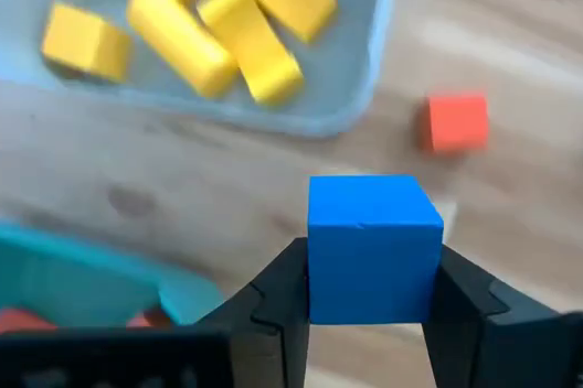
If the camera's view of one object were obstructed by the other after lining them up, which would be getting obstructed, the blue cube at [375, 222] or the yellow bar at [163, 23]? the yellow bar
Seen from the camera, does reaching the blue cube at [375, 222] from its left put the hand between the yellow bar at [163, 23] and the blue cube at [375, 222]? yes
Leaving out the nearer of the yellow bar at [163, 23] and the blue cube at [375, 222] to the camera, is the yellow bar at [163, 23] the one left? yes
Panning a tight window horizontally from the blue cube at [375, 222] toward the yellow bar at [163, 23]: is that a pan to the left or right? left
